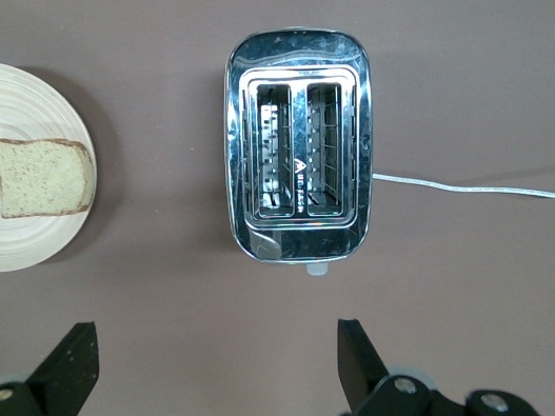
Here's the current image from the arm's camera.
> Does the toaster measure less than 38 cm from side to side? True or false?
True.
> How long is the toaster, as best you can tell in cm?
25.0 cm.
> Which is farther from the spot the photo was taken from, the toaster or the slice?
The slice.
